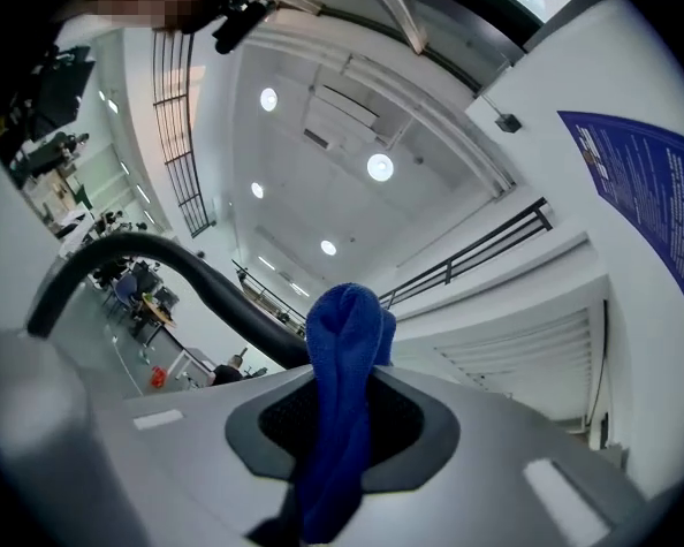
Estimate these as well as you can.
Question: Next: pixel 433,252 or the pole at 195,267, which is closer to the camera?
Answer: pole at 195,267

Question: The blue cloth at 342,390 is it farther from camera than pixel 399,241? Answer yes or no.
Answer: No.

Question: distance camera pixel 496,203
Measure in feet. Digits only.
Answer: 6.6

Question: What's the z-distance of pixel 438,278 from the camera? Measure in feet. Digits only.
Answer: 7.2

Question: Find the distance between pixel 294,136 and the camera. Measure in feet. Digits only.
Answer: 11.1

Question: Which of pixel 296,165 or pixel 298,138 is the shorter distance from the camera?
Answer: pixel 298,138

